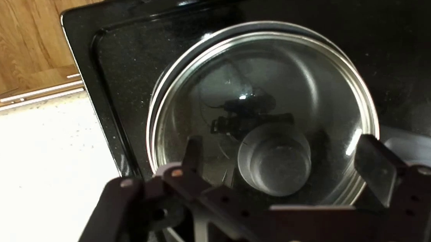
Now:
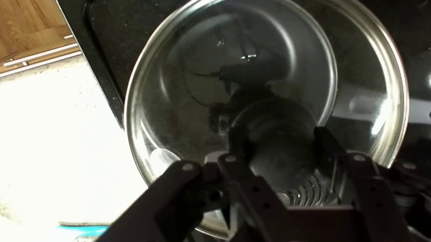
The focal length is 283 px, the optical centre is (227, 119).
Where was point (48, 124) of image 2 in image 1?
[38, 164]
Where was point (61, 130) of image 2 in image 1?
[52, 171]
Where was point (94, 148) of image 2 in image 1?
[86, 193]
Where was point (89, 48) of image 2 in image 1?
[93, 82]
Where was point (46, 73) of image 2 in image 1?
[43, 109]
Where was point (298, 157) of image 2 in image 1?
moved
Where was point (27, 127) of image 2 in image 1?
[14, 167]
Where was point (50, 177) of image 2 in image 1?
[32, 225]
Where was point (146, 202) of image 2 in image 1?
on the gripper
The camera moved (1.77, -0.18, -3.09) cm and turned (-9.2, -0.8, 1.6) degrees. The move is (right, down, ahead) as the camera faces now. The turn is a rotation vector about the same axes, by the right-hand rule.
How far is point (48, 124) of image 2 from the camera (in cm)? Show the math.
Match in image 1: (38, 164)
Lens distortion: small
With the camera's turn undone = (38, 164) rotated by (9.2, 0.8, -1.6) degrees = (47, 123)
Parallax in x = 47 − 48 = -1 px, too small to triangulate
Estimated depth ≈ 41.6 cm
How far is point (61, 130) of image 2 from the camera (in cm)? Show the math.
Match in image 1: (52, 171)
Lens distortion: small
With the camera's turn undone = (52, 171) rotated by (9.2, 0.8, -1.6) degrees = (61, 129)
Parallax in y = 129 − 130 = -1 px, too small to triangulate
Estimated depth ≈ 42.2 cm
